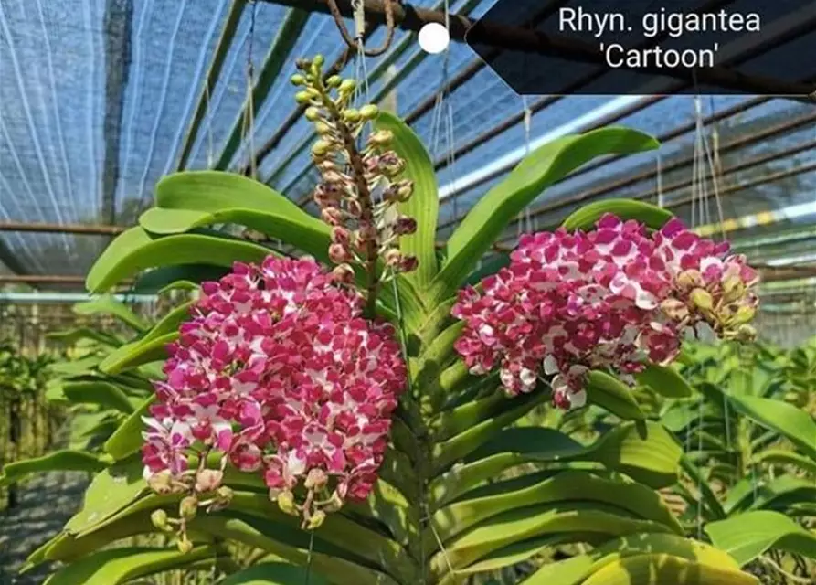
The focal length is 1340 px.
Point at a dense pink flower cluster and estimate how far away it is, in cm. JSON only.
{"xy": [600, 303], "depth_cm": 124.1}
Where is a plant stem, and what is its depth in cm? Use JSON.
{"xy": [361, 196], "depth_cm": 124.1}
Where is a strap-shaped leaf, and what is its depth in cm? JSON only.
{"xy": [251, 212], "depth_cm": 137.6}
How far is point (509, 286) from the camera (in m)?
1.28
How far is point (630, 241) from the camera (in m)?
1.26
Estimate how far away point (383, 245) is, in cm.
126.3
